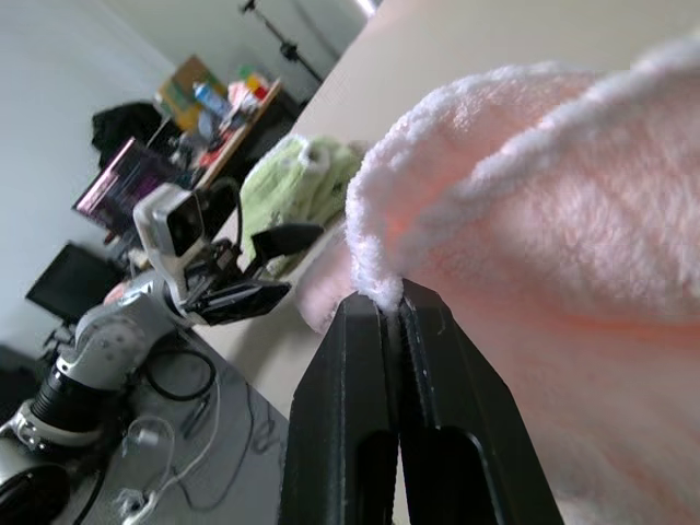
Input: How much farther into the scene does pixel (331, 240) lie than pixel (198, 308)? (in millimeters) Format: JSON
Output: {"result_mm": 88}
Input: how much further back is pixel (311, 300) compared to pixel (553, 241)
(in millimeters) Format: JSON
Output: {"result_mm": 230}
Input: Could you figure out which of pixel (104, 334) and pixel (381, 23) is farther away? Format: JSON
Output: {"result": "pixel (381, 23)"}
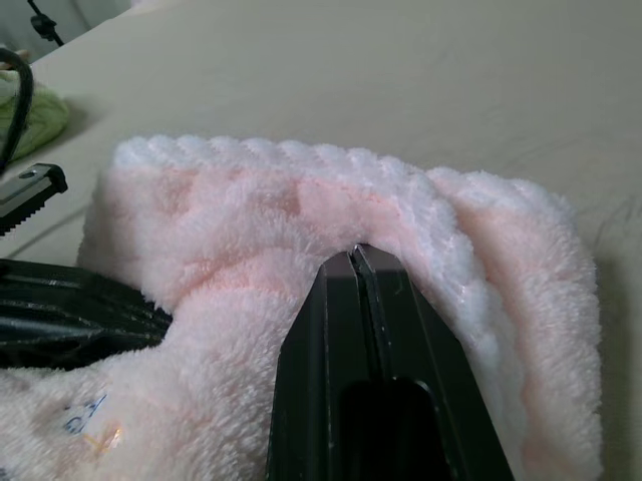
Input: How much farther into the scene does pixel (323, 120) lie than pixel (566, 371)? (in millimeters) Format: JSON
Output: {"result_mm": 134}
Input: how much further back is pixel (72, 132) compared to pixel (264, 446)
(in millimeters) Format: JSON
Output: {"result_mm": 257}
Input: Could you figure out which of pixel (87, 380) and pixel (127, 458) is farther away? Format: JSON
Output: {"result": "pixel (87, 380)"}
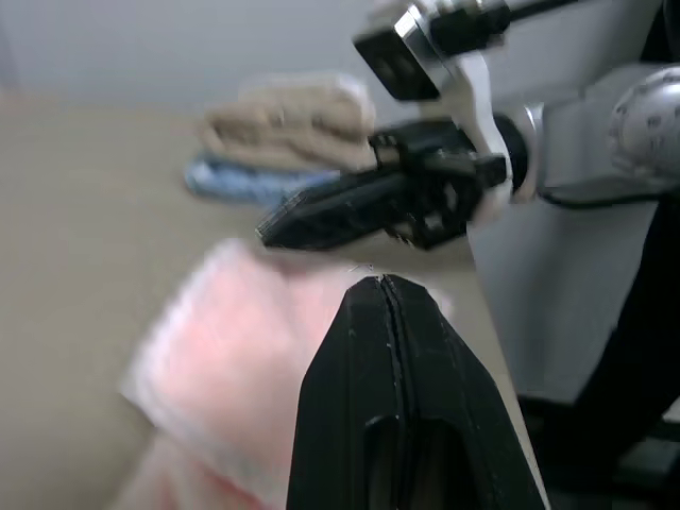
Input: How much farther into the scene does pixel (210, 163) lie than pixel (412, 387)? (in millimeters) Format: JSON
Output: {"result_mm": 303}
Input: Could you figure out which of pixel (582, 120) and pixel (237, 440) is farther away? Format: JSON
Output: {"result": "pixel (582, 120)"}
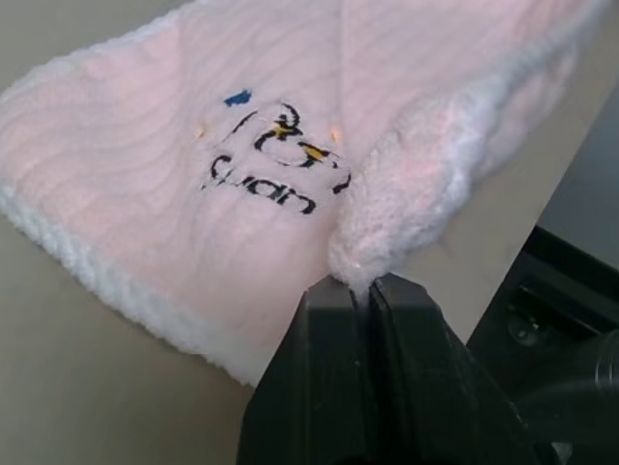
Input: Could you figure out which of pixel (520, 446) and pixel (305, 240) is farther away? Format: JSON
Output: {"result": "pixel (305, 240)"}
